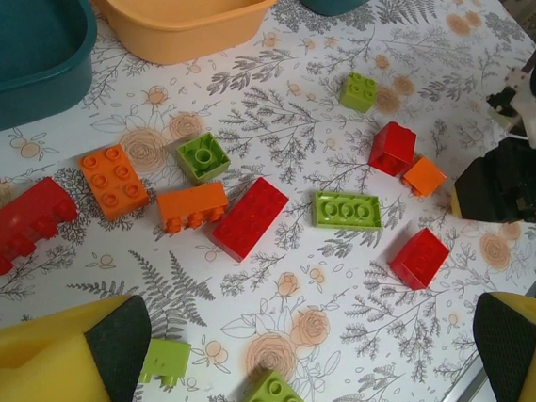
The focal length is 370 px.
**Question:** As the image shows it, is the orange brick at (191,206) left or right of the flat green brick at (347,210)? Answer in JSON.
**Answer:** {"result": "left"}

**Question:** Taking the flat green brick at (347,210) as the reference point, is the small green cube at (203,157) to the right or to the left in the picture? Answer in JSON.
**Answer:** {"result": "left"}

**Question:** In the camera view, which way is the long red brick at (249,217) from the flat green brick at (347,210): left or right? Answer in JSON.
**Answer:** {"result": "left"}

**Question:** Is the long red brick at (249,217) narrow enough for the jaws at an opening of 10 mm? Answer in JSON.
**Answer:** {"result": false}

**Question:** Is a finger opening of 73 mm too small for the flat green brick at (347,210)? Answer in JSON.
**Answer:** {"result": false}

